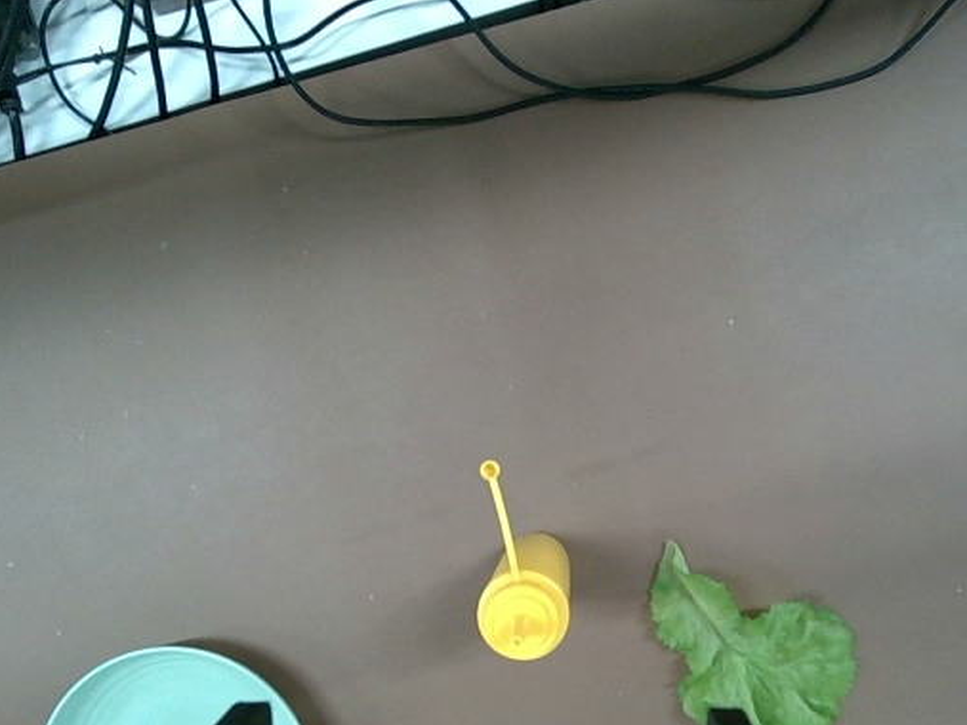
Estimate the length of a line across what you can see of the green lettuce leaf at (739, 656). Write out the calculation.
True span ≈ 14.0 cm
Edge pixels: (654, 619), (840, 700)
Apparent span = sqrt((840 - 654)^2 + (700 - 619)^2) = 203 px
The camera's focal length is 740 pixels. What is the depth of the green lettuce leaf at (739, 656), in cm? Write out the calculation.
Distance = focal length * true span / apparent span = 740 * 14.0 / 203 = 51.0 cm
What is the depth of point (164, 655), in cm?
51.2
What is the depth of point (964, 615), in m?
0.508
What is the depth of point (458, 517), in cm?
52.0
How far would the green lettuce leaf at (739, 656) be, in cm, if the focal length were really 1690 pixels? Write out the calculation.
Distance = focal length * true span / apparent span = 1690 * 14.0 / 203 = 116.6 cm
